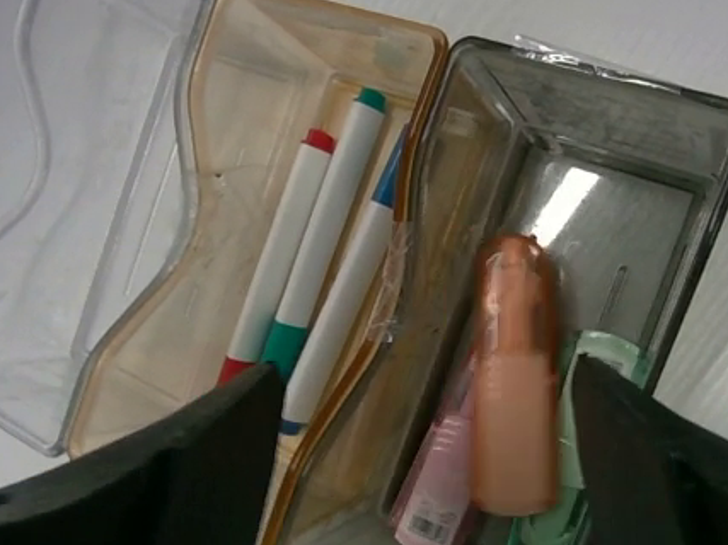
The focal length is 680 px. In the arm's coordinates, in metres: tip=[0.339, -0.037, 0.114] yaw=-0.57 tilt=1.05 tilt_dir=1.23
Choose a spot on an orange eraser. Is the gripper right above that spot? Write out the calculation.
Orange eraser: at (515, 372)
Where the gripper would land: (503, 377)
Gap right in the image: about 0.003 m
Gap up in the image: about 0.001 m
Image right, in the arm's axes = (cos(yaw), sin(yaw)) = (cos(-0.57), sin(-0.57)) = (0.842, -0.540)
Image up, in the arm's axes = (-sin(yaw), cos(yaw)) = (0.540, 0.842)
Move = gap right * image right + gap up * image up = 0.003 * (0.842, -0.540) + 0.001 * (0.540, 0.842) = (0.003, -0.001) m
Target = tip + move = (0.339, -0.037) + (0.003, -0.001) = (0.342, -0.038) m
Distance to move = sqrt(0.003^2 + (-0.001)^2) = 0.003 m
Lined up (within 0.02 m)? 0.003 < 0.02, so yes
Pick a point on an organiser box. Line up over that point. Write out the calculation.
Organiser box: at (618, 96)
Where the gripper would land: (503, 377)
Gap right in the image: about 0.040 m
Gap up in the image: about 0.071 m
Image right, in the arm's axes = (cos(yaw), sin(yaw)) = (cos(-0.57), sin(-0.57)) = (0.842, -0.540)
Image up, in the arm's axes = (-sin(yaw), cos(yaw)) = (0.540, 0.842)
Move = gap right * image right + gap up * image up = 0.040 * (0.842, -0.540) + 0.071 * (0.540, 0.842) = (0.072, 0.038) m
Target = tip + move = (0.339, -0.037) + (0.072, 0.038) = (0.411, 0.001) m
Distance to move = sqrt(0.072^2 + 0.038^2) = 0.081 m
Lined up before moving (within 0.02 m)? 0.081 >= 0.02, so no
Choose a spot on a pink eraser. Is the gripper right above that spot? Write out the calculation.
Pink eraser: at (433, 504)
Where the gripper would land: (503, 377)
Gap right in the image: about -0.028 m
Gap up in the image: about -0.042 m
Image right, in the arm's axes = (cos(yaw), sin(yaw)) = (cos(-0.57), sin(-0.57)) = (0.842, -0.540)
Image up, in the arm's axes = (-sin(yaw), cos(yaw)) = (0.540, 0.842)
Move = gap right * image right + gap up * image up = -0.028 * (0.842, -0.540) + (-0.042) * (0.540, 0.842) = (-0.046, -0.020) m
Target = tip + move = (0.339, -0.037) + (-0.046, -0.020) = (0.293, -0.057) m
Distance to move = sqrt((-0.046)^2 + (-0.020)^2) = 0.050 m
Lined up (within 0.02 m)? 0.050 >= 0.02, so no
